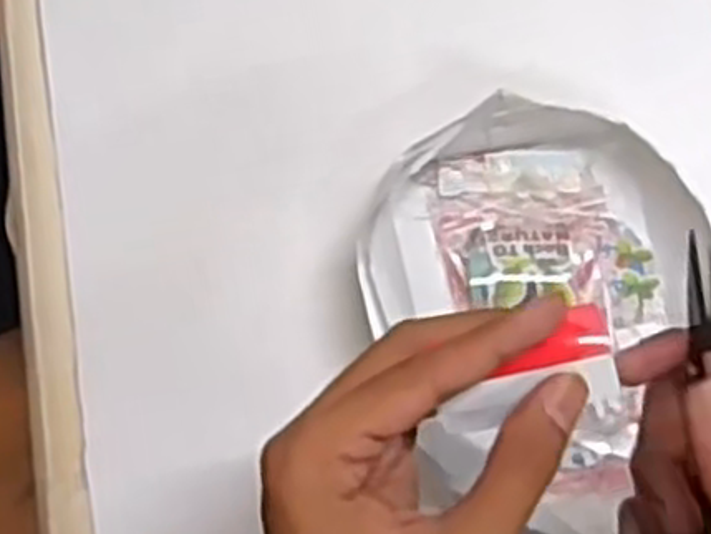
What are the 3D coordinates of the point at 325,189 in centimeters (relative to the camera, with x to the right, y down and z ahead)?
(-1.5, -4.0, 59.0)

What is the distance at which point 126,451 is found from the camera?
1.870 feet

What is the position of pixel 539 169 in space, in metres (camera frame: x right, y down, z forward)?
(0.091, -0.048, 0.572)

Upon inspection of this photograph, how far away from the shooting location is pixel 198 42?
0.61 metres

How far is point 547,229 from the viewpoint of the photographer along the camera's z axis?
1.840ft

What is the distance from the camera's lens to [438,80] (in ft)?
1.95

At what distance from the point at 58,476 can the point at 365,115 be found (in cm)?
22.9

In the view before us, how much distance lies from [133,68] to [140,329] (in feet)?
0.44

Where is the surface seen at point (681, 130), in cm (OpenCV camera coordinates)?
(16.4, -6.9, 58.0)

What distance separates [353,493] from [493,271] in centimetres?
22.5

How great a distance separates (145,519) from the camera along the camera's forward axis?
56.6 centimetres

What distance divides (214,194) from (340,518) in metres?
0.28

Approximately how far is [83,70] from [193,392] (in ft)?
0.57

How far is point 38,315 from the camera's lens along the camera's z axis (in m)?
0.58

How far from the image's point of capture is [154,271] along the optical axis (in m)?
0.58

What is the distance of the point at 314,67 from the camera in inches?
23.70

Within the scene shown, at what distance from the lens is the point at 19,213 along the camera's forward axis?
0.60 meters
